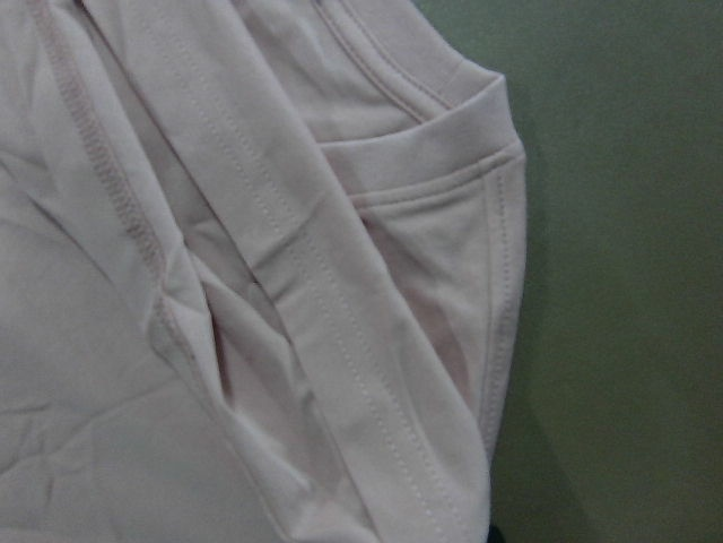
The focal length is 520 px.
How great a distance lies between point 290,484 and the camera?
0.488 ft

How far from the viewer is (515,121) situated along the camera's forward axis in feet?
0.502

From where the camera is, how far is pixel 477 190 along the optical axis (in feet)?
0.494

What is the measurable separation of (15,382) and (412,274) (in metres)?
0.123

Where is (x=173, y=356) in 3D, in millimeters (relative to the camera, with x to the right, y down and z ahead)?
(-55, 25, 153)

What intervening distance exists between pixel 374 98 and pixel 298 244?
4.8 cm

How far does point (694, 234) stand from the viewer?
0.148 meters

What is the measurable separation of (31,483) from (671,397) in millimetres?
187

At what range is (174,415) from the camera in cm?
15.2

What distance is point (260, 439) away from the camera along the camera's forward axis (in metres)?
0.150

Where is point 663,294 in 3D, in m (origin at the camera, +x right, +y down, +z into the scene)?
(0.085, 0.007, 0.148)

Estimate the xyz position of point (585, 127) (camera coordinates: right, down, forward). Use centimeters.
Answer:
(6.5, -4.1, 15.2)

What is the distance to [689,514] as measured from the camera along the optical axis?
5.67 inches

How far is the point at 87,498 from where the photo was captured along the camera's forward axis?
152 mm

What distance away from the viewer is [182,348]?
0.153m

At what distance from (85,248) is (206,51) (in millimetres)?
69

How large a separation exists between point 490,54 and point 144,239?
4.58 inches
